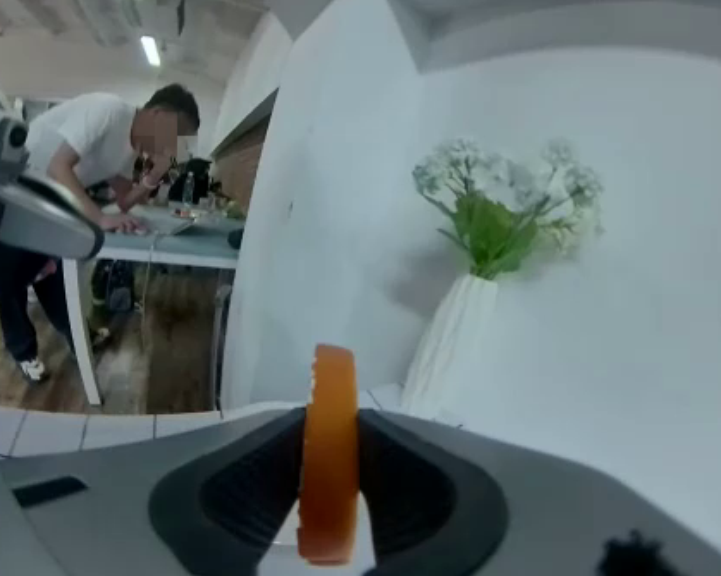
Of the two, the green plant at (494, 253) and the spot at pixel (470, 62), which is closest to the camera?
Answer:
the green plant at (494, 253)
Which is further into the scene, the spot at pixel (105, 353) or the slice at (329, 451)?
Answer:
the spot at pixel (105, 353)
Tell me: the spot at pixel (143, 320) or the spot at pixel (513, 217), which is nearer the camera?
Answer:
the spot at pixel (513, 217)
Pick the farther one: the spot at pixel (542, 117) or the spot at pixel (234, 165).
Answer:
the spot at pixel (234, 165)
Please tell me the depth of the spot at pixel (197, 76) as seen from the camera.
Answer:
3718mm
